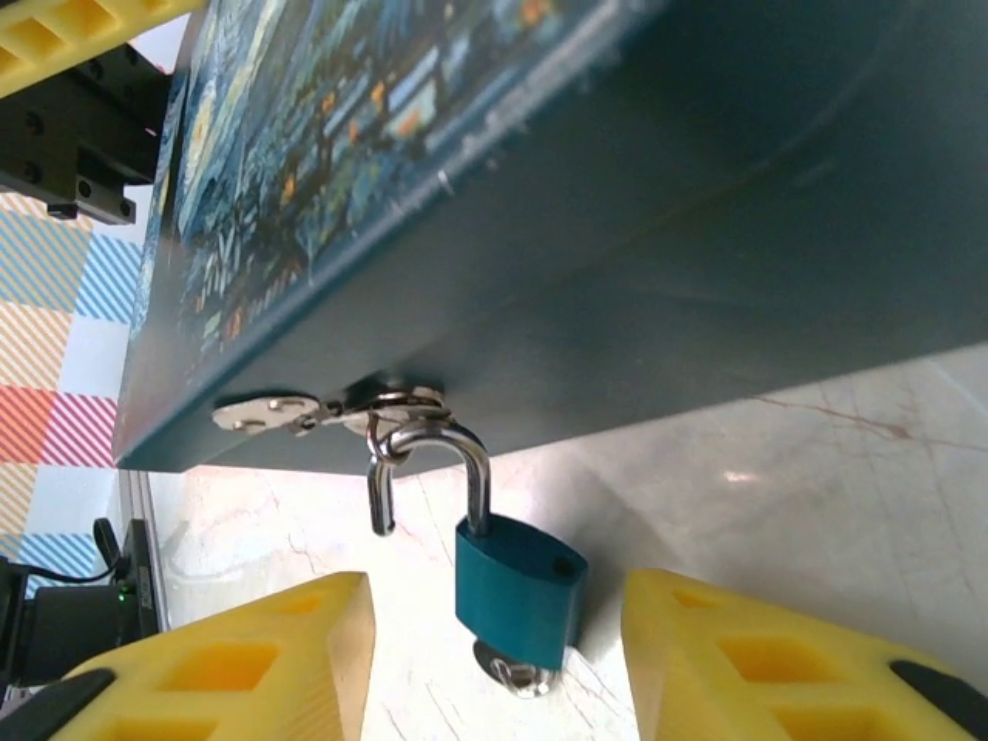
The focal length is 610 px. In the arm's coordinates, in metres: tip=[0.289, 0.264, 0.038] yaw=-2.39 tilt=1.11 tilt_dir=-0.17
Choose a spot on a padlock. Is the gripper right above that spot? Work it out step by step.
Padlock: pixel (519, 578)
Where the gripper would land: (549, 599)
Gap right in the picture: about -0.004 m
Gap up in the picture: about 0.004 m
Picture right, in the arm's axes = (cos(yaw), sin(yaw)) = (cos(-2.39), sin(-2.39)) = (-0.731, -0.683)
Picture up, in the arm's axes = (-sin(yaw), cos(yaw)) = (0.683, -0.731)
Move = gap right * picture right + gap up * picture up = -0.004 * (-0.731, -0.683) + 0.004 * (0.683, -0.731) = (0.006, 0.000) m
Target = tip + move = (0.289, 0.264) + (0.006, 0.000) = (0.295, 0.264) m
Distance to move = sqrt(0.006^2 + 0.000^2) = 0.006 m
Lined up (within 0.02 m)? 0.006 < 0.02, so yes
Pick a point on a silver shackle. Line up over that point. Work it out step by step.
Silver shackle: pixel (440, 433)
Where the gripper would land: (549, 599)
Gap right in the picture: about 0.001 m
Gap up in the picture: about 0.025 m
Picture right, in the arm's axes = (cos(yaw), sin(yaw)) = (cos(-2.39), sin(-2.39)) = (-0.731, -0.683)
Picture up, in the arm's axes = (-sin(yaw), cos(yaw)) = (0.683, -0.731)
Move = gap right * picture right + gap up * picture up = 0.001 * (-0.731, -0.683) + 0.025 * (0.683, -0.731) = (0.016, -0.019) m
Target = tip + move = (0.289, 0.264) + (0.016, -0.019) = (0.305, 0.245) m
Distance to move = sqrt(0.016^2 + (-0.019)^2) = 0.025 m
Lined up before moving (within 0.02 m)? 0.025 >= 0.02, so no
